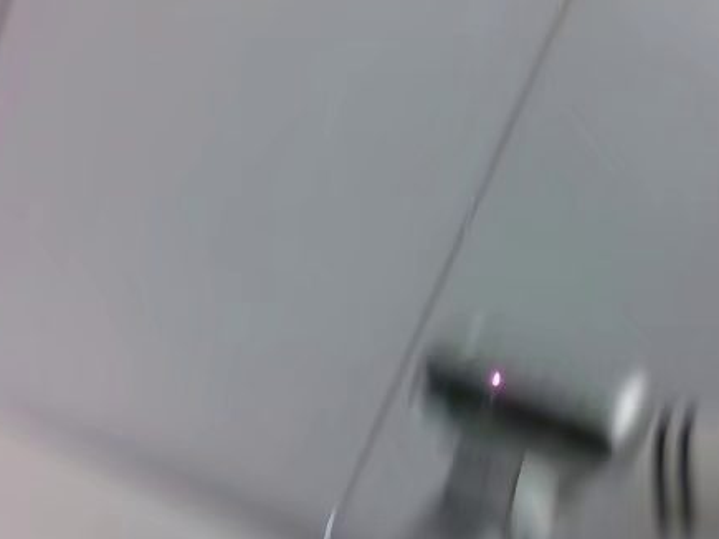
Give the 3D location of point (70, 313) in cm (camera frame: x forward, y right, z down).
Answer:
(83.0, -23.9, 3.6)

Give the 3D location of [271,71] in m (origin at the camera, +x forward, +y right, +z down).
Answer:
(0.772, -0.067, -0.151)

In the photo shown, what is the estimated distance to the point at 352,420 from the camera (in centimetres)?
85.3

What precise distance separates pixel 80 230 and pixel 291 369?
0.678 feet

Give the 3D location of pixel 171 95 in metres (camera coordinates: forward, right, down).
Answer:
(0.778, -0.146, -0.135)

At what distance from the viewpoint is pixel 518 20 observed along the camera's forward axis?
29.81 inches

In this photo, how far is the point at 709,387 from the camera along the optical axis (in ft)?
2.69

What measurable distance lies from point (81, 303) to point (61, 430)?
11.5 cm

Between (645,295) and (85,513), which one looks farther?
(645,295)

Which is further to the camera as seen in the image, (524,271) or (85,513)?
(524,271)

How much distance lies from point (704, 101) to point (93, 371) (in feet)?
1.74

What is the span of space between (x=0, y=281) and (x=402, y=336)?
13.09 inches

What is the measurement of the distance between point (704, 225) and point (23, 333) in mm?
554

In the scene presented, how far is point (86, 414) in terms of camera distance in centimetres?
79.9

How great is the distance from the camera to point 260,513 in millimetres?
778

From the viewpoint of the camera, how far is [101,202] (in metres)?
0.80

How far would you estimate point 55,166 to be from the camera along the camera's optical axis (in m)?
0.80

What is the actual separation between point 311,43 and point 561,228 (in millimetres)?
240

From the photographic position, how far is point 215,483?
2.590 feet

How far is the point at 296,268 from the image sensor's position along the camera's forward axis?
0.81 m

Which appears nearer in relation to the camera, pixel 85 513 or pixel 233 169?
pixel 85 513
